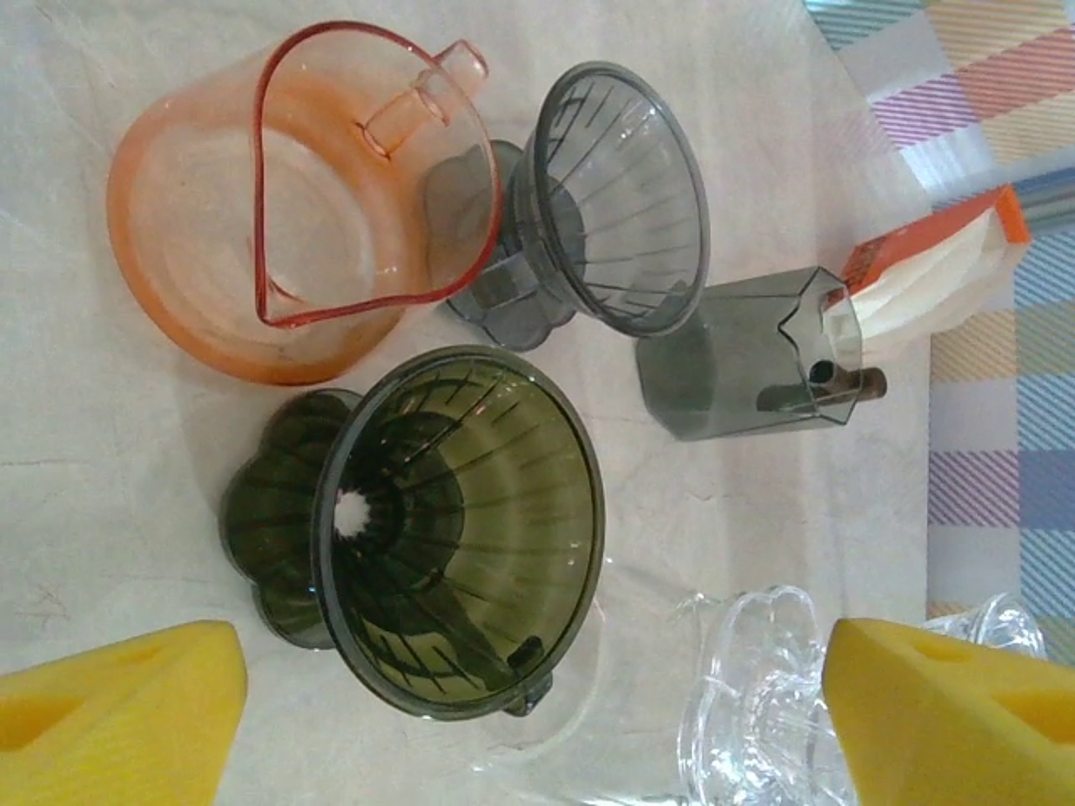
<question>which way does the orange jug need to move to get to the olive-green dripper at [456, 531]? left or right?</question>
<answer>right</answer>
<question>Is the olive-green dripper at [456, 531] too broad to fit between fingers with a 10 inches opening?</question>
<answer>No.</answer>
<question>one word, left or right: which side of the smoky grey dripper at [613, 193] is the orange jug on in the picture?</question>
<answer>left</answer>
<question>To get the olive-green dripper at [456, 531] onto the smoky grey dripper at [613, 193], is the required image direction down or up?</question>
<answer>up</answer>
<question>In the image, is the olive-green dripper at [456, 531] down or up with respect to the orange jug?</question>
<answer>down</answer>
